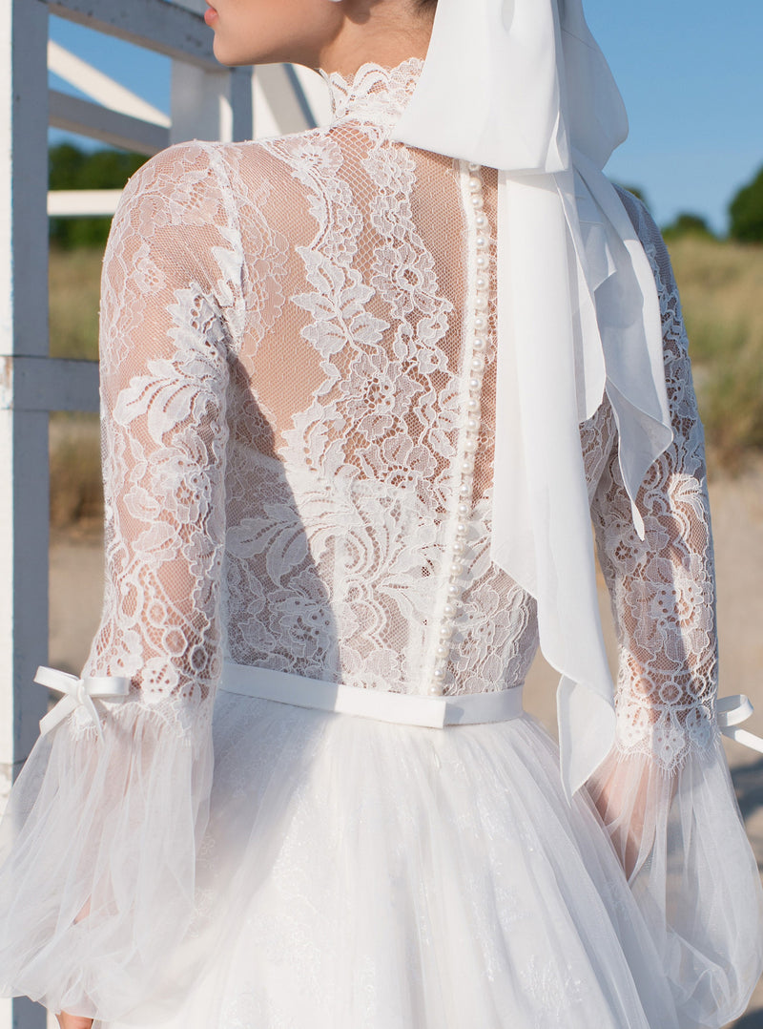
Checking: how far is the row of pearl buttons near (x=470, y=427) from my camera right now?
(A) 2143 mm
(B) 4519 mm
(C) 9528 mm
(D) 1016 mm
(D)
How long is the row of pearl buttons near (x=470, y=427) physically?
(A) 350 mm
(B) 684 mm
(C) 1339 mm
(A)
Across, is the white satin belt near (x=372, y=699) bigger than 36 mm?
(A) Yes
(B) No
(B)
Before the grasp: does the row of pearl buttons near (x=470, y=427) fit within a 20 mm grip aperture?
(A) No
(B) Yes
(B)
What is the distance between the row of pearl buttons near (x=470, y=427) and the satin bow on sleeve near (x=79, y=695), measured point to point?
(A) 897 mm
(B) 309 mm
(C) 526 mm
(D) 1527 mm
(B)
